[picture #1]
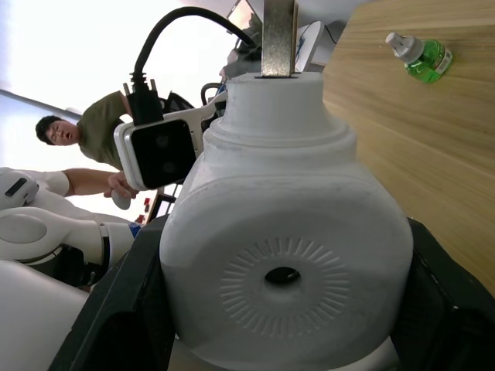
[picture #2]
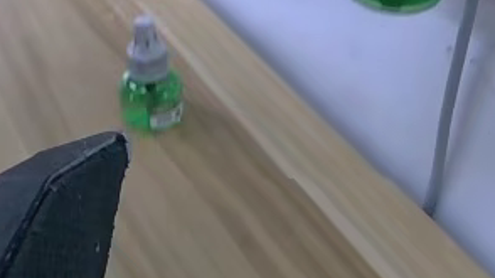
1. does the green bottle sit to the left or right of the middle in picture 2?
left
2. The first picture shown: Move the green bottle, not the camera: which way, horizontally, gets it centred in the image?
left
